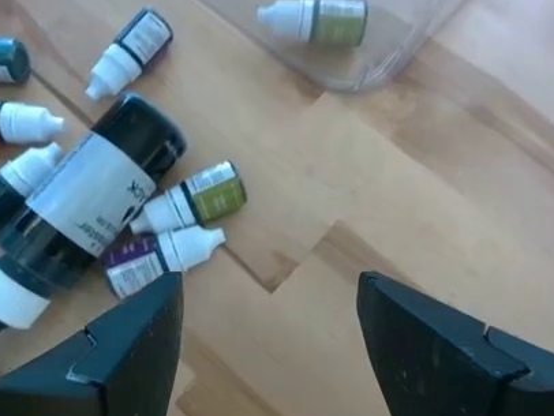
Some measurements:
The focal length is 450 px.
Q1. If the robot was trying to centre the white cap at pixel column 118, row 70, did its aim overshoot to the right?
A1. yes

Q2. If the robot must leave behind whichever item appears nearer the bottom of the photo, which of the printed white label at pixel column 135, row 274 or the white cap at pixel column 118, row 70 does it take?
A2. the white cap

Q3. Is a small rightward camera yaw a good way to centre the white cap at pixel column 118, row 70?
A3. no

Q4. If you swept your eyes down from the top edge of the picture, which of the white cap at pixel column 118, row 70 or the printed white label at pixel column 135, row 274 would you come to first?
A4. the white cap

